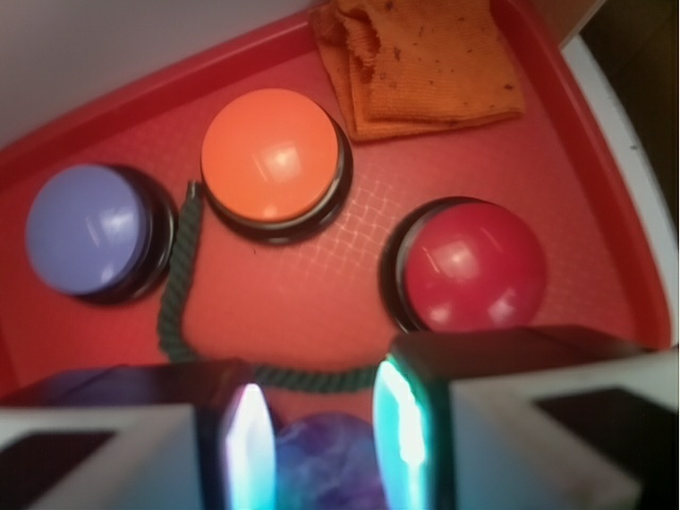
What's the distance from my viewpoint to pixel [310, 131] (centimetres)? Answer: 17.7
In the actual world, pixel [626, 200] is how far from pixel [524, 106] (centimetres)? Answer: 8.2
Which is at less depth: pixel [524, 267] or pixel [524, 106]? Answer: pixel [524, 267]
i need the depth for pixel [240, 82]
Give it in centimetres. Answer: 22.2
Let me know whether pixel [626, 200] is farther from the camera than 15 centimetres. Answer: Yep
Distance of pixel [141, 35] from the lens (centimetres)? Answer: 18.4
